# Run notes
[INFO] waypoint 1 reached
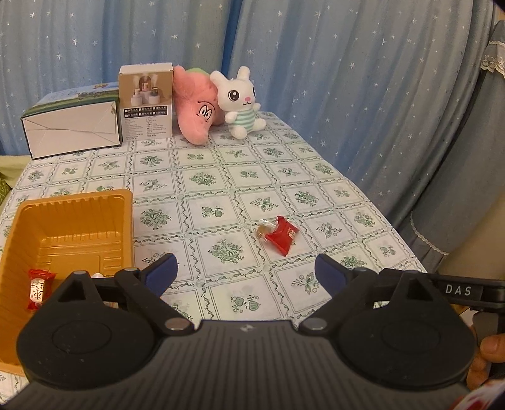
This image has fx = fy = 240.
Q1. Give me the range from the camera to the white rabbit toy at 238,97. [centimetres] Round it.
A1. 56cm

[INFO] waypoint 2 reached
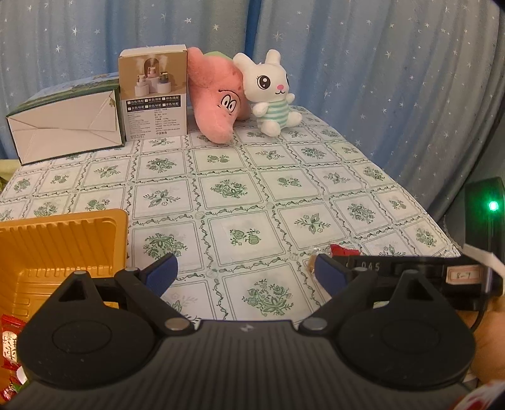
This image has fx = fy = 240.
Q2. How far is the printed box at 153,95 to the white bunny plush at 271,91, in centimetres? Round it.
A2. 24cm

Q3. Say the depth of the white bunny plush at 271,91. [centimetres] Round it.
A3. 45cm

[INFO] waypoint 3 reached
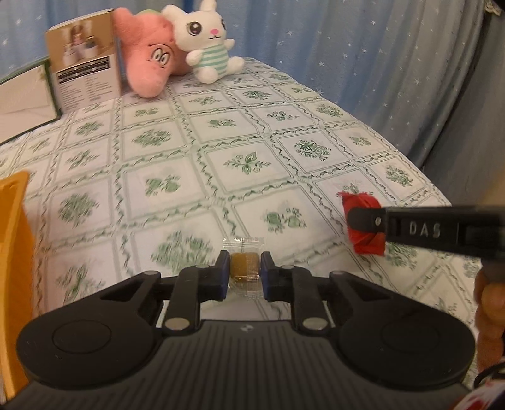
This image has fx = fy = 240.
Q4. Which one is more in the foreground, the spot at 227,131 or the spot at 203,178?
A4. the spot at 203,178

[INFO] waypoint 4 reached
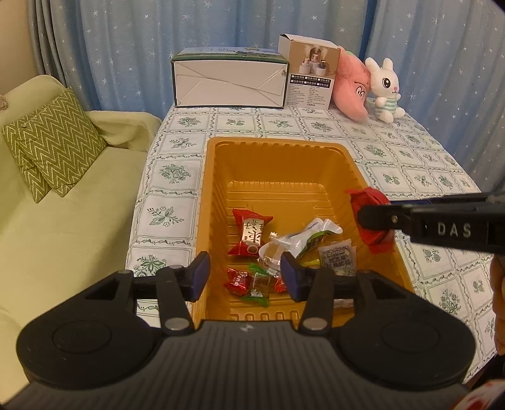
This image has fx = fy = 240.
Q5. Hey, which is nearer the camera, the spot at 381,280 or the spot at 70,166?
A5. the spot at 381,280

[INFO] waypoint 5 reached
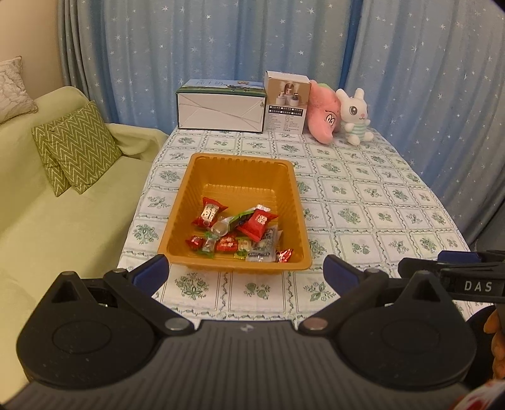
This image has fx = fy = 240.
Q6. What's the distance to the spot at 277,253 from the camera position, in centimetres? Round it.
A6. 37cm

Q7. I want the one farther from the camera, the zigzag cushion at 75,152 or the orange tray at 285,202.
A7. the zigzag cushion

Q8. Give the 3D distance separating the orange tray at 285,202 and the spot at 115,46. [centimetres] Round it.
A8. 124cm

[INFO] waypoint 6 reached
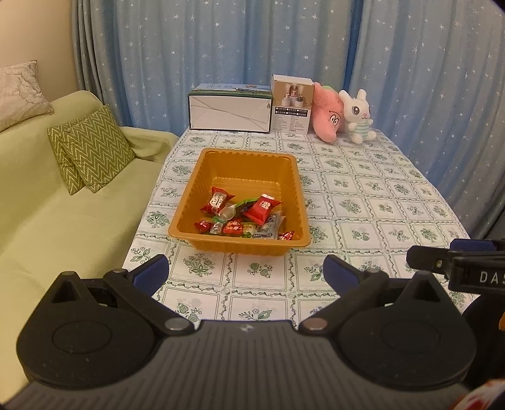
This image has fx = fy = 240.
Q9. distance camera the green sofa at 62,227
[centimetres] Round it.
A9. 81cm

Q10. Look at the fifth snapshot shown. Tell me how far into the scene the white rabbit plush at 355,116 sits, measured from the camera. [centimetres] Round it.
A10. 68cm

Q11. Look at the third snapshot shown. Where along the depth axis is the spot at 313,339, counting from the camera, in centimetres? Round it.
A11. 5cm

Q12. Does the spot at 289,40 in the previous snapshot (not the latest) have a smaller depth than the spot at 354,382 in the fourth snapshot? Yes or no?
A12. no

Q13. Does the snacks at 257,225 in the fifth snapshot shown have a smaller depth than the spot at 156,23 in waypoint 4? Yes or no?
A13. yes

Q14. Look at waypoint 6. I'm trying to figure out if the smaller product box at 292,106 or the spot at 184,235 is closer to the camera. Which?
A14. the spot at 184,235

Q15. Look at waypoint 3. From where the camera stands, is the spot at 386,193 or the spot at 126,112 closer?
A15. the spot at 386,193

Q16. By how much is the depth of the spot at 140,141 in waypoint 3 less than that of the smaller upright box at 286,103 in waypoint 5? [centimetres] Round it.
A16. 40cm

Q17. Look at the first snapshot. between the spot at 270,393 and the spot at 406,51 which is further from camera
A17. the spot at 406,51

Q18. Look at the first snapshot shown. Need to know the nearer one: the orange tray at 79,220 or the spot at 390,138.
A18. the orange tray at 79,220

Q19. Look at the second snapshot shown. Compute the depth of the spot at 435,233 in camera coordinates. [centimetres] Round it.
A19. 33cm

